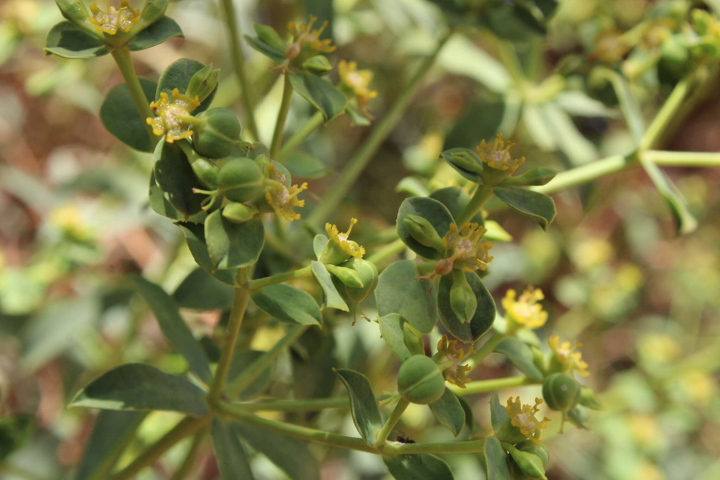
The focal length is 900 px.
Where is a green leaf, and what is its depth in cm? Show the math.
Position in the image: (141, 391)
Edges: (78, 392), (204, 395)
Span in pixels = sqrt((204 - 78)^2 + (395 - 392)^2) = 126 px
Actual span ≈ 1.4 cm
Depth = focal length * actual span / span in pixels = 900 * 1.4 / 126 = 10.0 cm
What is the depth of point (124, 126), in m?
0.102
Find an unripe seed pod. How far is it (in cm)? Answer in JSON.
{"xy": [420, 380], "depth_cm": 8.8}
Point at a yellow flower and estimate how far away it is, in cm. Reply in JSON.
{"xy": [283, 196], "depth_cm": 8.7}
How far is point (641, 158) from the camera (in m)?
0.128
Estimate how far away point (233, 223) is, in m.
0.086
